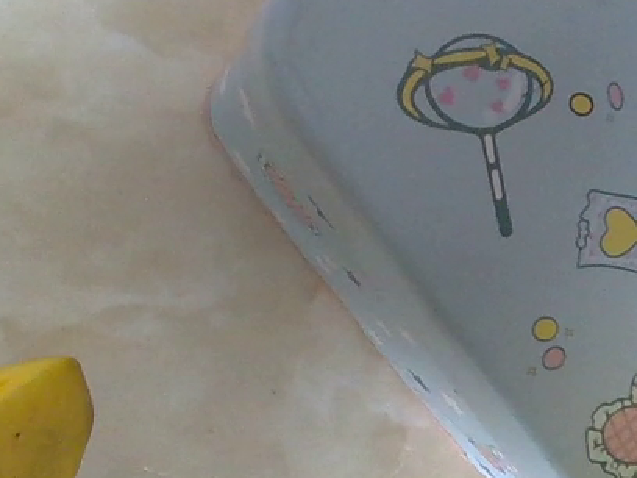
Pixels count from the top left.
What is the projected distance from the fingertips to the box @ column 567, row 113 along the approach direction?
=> 1.1 cm
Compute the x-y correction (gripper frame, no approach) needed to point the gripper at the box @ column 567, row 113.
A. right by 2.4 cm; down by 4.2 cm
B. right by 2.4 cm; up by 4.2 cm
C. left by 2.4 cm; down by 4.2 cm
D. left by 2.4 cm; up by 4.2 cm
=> B
